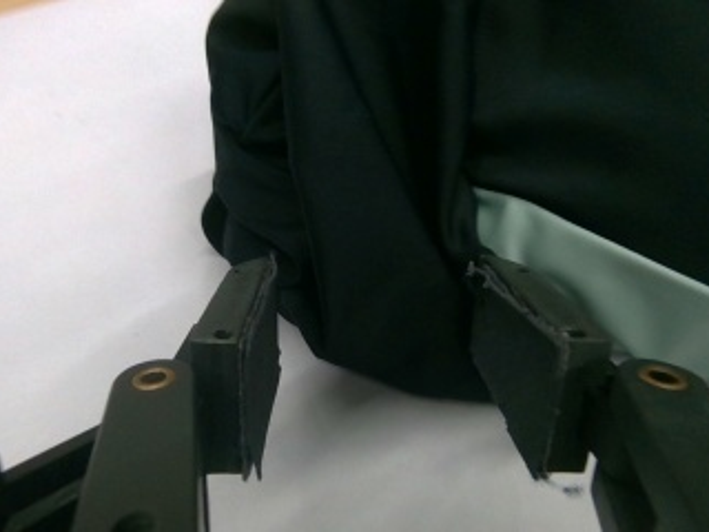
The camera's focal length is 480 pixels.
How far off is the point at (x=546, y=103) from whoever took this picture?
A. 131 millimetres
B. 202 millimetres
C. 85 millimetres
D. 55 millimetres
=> A. 131 millimetres
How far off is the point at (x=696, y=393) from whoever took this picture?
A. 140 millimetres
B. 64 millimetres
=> B. 64 millimetres
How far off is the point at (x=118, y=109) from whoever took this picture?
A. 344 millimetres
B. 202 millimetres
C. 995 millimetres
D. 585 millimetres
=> B. 202 millimetres
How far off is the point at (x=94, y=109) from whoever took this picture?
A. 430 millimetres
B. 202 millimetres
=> B. 202 millimetres
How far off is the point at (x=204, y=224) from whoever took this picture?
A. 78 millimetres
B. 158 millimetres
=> B. 158 millimetres
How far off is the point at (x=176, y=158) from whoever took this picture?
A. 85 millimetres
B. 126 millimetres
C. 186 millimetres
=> C. 186 millimetres
